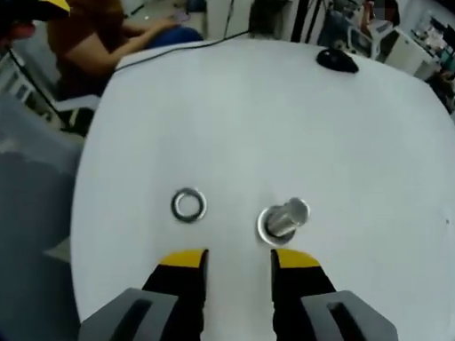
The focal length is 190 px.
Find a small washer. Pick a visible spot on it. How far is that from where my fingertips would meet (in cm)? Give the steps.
Where the fingertips would meet: pixel (238, 253), depth ~ 12.5 cm
Small washer: pixel (186, 192), depth ~ 18.6 cm
Ahead = object depth - fingertip depth = 18.6 - 12.5 = 6.1 cm
Right of the fingertips ~ -5.1 cm
Down from the fingertips ~ -3.7 cm
Straight-line distance = sqrt(ahead**2 + right**2 + down**2) = sqrt(6.1**2 + (-5.1)**2 + (-3.7)**2) = 8.8 cm
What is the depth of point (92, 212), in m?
0.17
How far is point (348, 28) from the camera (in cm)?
126.1
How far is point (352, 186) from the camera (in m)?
0.20
